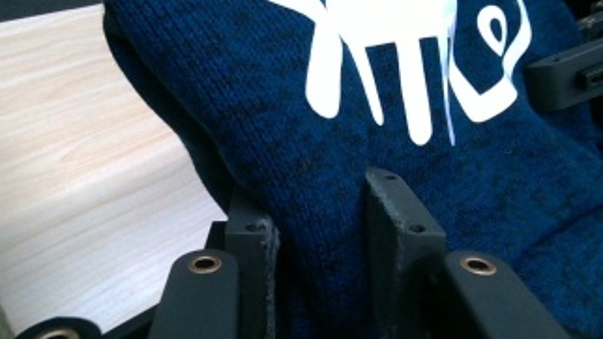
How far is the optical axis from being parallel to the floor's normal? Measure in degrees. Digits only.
43
